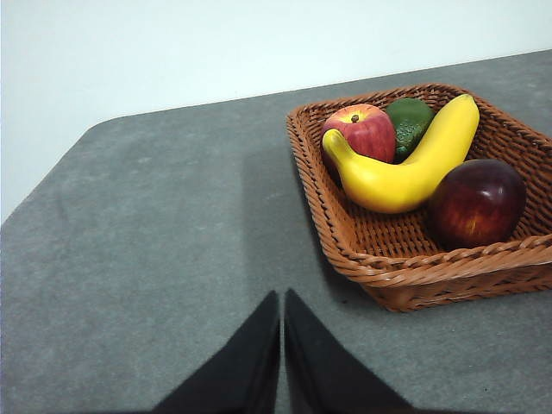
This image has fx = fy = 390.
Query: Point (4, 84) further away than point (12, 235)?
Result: yes
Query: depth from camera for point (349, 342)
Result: 24.5 cm
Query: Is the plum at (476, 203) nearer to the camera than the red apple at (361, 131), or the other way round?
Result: the plum
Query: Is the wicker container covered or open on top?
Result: It's open on top, with no lid.
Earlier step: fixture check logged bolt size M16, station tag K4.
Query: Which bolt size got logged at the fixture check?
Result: M16
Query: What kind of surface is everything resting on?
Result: A flat, dark grey surface with a mottled look.
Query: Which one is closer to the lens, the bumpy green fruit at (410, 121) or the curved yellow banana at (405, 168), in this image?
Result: the curved yellow banana
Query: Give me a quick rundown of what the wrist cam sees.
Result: A brown woven container sits at the right, holding a yellow banana, a reddish apple-like fruit, a dark green fruit and a dark purple-red round fruit. The rest of the grey surface is mostly bare, with a pale background behind it. A dark pointed shape, probably part of the gripper, pokes in at the bottom edge.
